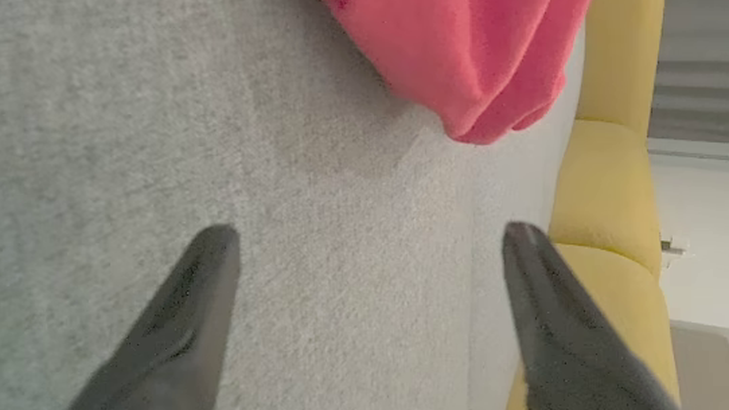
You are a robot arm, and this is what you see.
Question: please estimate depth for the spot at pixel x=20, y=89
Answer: About 9.5 centimetres.

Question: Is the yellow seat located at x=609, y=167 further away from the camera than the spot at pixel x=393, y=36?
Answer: Yes.

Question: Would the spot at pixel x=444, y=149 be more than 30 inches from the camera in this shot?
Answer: No.

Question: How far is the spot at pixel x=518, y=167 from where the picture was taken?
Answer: About 84.8 centimetres.

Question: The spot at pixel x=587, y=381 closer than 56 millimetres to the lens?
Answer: No.

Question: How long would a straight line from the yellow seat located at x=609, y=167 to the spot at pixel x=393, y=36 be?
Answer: About 230.0 centimetres.

